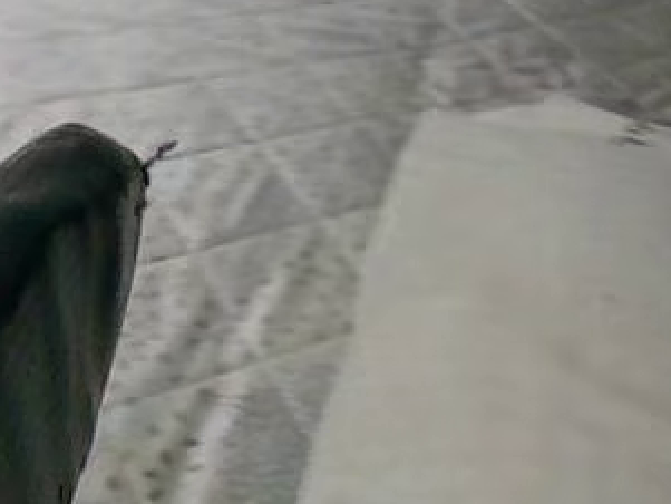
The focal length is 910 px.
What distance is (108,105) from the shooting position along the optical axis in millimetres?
717

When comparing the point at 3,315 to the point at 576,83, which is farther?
the point at 576,83

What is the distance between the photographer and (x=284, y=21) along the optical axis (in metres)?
0.852

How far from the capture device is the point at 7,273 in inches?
2.68

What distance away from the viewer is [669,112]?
82.4 centimetres

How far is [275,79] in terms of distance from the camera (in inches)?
30.71

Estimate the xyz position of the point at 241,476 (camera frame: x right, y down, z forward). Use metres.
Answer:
(-0.049, 0.117, 0.502)

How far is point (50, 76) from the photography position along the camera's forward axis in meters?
0.737

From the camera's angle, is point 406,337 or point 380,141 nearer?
point 406,337

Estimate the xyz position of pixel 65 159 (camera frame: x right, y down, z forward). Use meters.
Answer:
(-0.025, -0.009, 0.085)

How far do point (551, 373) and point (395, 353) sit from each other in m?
0.078

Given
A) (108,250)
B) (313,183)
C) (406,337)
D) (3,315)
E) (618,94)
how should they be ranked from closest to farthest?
(3,315)
(108,250)
(406,337)
(313,183)
(618,94)

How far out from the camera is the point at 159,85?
29.42 inches

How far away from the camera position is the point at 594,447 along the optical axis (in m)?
0.334

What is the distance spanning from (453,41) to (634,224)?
45.8cm

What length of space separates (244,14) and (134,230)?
2.582ft

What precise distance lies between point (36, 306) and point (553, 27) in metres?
0.911

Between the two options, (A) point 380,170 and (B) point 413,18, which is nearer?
(A) point 380,170

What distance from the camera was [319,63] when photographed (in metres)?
0.808

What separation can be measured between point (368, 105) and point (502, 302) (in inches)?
15.34

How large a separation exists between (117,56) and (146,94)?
0.195ft

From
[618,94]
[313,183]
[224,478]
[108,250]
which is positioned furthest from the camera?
[618,94]

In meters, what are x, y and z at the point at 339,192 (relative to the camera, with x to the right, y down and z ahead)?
(0.004, -0.045, 0.682)
